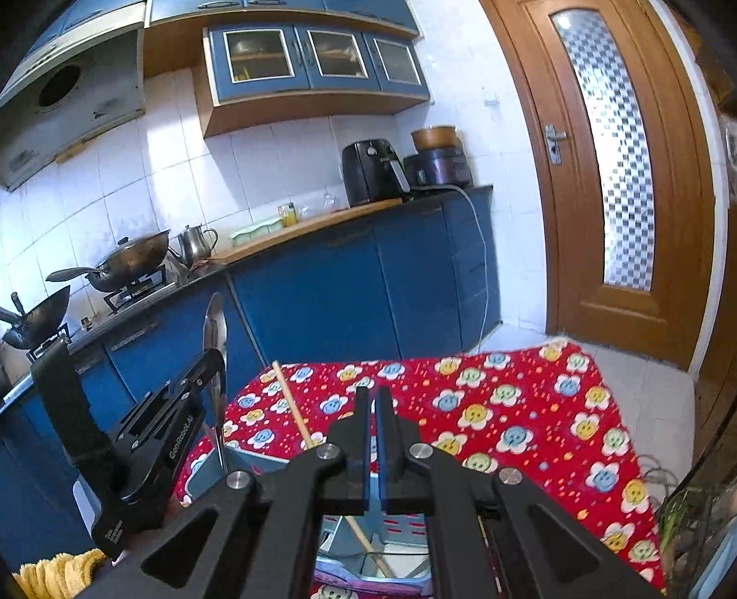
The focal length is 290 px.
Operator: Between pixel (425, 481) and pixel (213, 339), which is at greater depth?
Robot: pixel (213, 339)
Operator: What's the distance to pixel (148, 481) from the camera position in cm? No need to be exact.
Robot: 9 centimetres
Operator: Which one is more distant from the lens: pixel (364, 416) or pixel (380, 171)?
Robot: pixel (380, 171)
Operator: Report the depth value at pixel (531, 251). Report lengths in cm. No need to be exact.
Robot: 125 centimetres
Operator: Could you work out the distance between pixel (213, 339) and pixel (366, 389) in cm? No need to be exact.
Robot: 17 centimetres
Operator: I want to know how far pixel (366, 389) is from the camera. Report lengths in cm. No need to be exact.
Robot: 11 centimetres
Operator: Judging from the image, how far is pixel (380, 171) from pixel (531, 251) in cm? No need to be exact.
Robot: 81 centimetres
